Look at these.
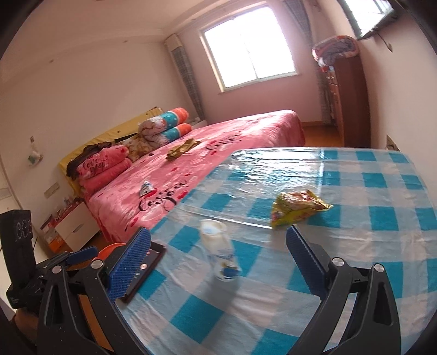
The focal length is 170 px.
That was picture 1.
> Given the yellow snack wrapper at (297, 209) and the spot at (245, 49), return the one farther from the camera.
That's the spot at (245, 49).
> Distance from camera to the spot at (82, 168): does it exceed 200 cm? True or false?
false
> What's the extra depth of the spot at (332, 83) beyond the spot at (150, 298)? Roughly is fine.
Close to 106 cm.
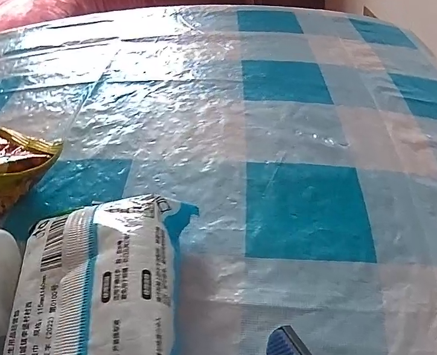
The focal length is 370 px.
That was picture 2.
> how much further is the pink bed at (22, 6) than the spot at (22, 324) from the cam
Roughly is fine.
Depth difference is 75 cm.
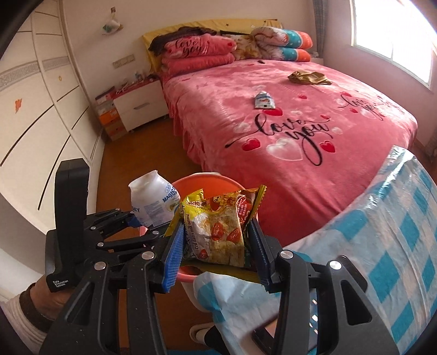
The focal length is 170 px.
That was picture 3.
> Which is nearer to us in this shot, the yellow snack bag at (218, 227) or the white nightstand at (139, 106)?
The nearer one is the yellow snack bag.
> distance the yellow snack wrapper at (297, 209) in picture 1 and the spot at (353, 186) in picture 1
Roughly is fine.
~15 cm
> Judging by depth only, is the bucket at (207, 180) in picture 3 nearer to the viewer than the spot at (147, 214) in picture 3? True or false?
false
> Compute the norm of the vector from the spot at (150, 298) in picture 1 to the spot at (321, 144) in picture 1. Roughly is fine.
About 205 cm.
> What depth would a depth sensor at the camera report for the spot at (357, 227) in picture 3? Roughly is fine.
That's 16 cm.
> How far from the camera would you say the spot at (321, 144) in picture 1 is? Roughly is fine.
Its depth is about 167 cm.
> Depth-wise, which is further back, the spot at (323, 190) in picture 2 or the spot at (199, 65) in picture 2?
It would be the spot at (199, 65) in picture 2.
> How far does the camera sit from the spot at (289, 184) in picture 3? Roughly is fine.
Close to 34 cm.
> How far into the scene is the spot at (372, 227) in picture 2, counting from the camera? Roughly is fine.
Looks like 15 cm.
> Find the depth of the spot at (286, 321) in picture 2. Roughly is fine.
12 cm or so.
